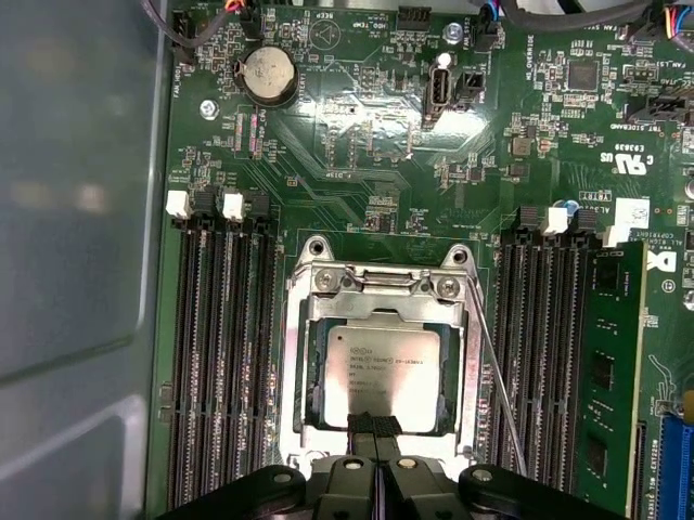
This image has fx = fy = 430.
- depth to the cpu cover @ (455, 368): 165mm
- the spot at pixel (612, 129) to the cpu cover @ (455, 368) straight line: 112mm
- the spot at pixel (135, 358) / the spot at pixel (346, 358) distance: 79mm
